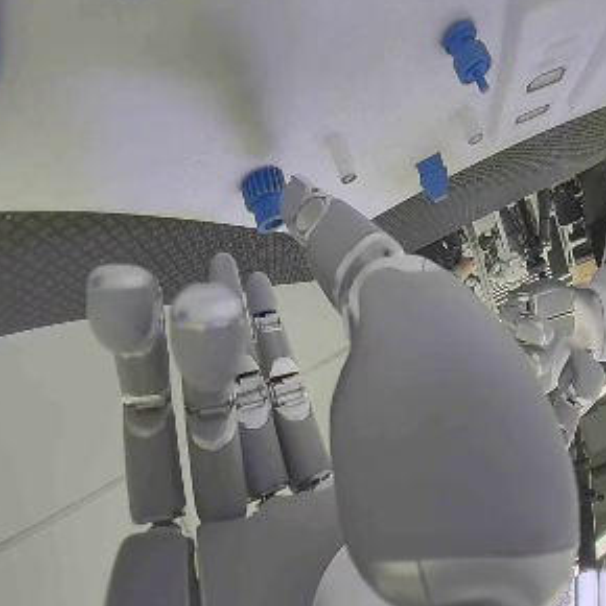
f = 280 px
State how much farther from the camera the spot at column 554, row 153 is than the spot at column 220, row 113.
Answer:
6.2 inches
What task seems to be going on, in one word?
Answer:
Assembly
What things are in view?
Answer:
Robot hands, blue parts, white surface, pegs, dark mesh
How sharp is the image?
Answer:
Slightly soft and grainy
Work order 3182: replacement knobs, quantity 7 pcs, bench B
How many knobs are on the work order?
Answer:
7 pcs
